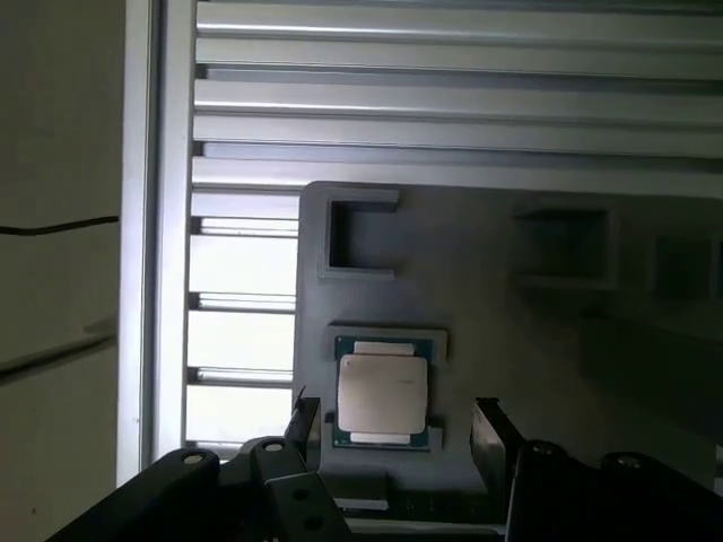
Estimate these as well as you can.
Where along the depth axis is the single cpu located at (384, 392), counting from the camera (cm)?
21.2cm.
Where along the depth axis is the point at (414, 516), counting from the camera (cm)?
21.2cm.
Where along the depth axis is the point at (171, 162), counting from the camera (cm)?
23.1cm.
